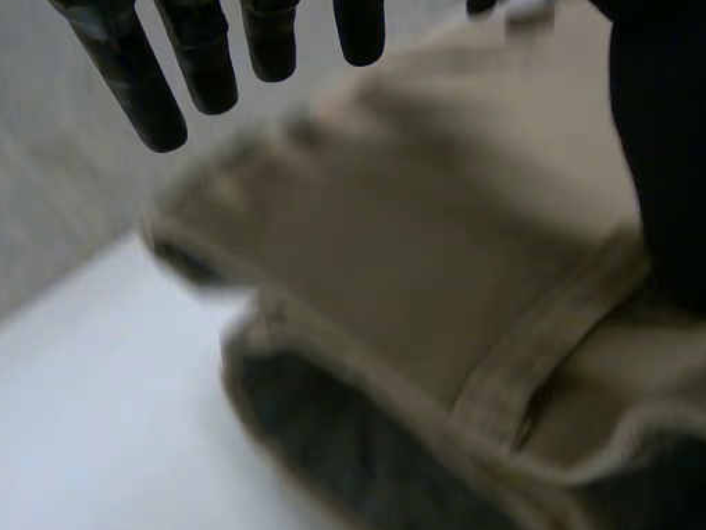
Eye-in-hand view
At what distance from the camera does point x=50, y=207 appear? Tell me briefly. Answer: Measured from the camera, point x=50, y=207 is 22.2 inches away.
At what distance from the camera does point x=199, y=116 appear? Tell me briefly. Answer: Measured from the camera, point x=199, y=116 is 25.0 inches away.
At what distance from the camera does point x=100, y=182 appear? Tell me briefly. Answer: Measured from the camera, point x=100, y=182 is 23.1 inches away.
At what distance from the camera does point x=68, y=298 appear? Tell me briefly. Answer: Measured from the camera, point x=68, y=298 is 20.8 inches away.
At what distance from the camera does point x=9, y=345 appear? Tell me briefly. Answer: Measured from the camera, point x=9, y=345 is 19.3 inches away.
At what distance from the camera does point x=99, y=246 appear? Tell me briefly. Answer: Measured from the camera, point x=99, y=246 is 23.4 inches away.
